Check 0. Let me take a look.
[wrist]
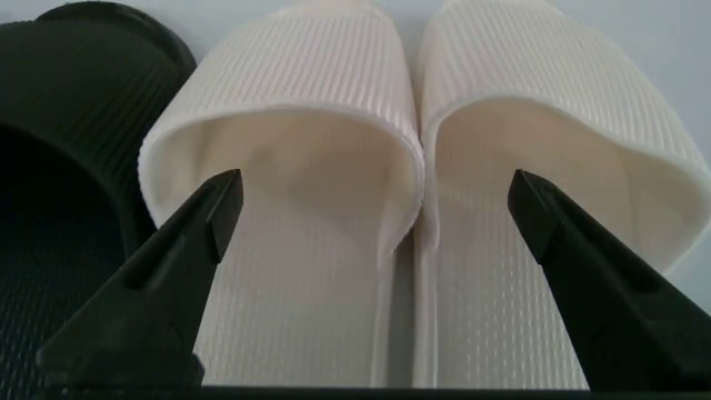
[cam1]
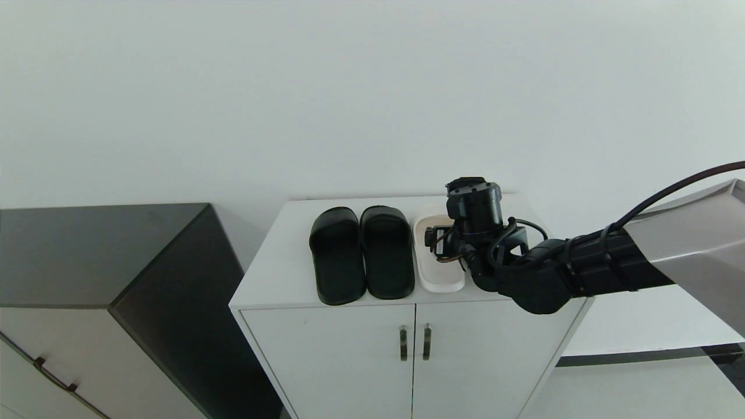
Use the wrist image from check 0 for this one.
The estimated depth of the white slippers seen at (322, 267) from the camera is 15.7 cm.
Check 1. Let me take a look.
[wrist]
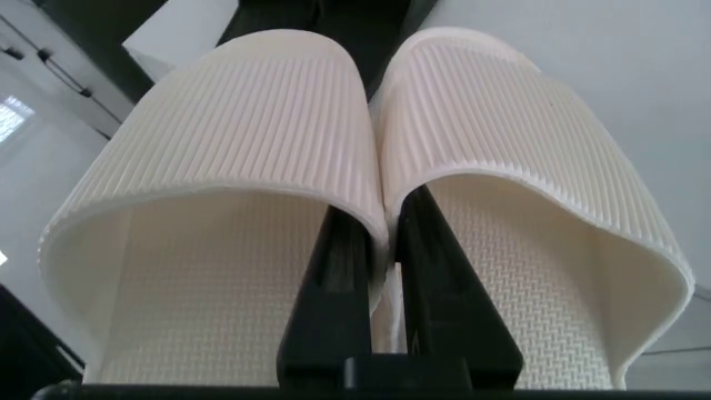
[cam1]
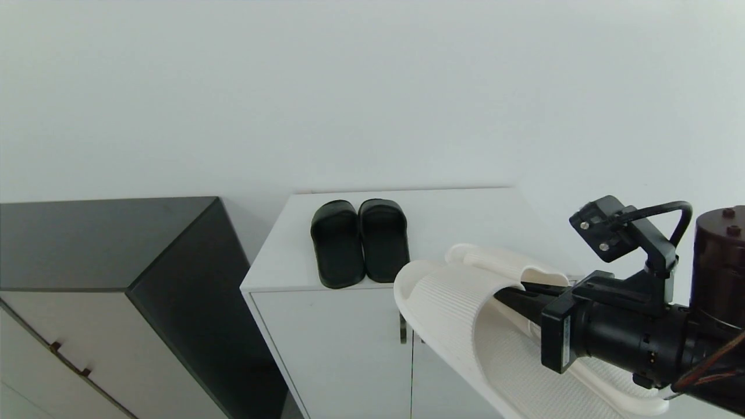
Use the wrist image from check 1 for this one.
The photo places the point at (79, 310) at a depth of 11.0 cm.
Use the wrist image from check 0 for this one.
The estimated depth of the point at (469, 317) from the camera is 14.8 cm.
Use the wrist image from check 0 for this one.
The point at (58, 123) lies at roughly 12.2 cm from the camera.
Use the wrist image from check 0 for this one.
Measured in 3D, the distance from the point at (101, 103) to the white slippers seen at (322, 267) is 10.8 cm.
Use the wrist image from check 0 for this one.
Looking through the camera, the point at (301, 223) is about 16.5 cm away.
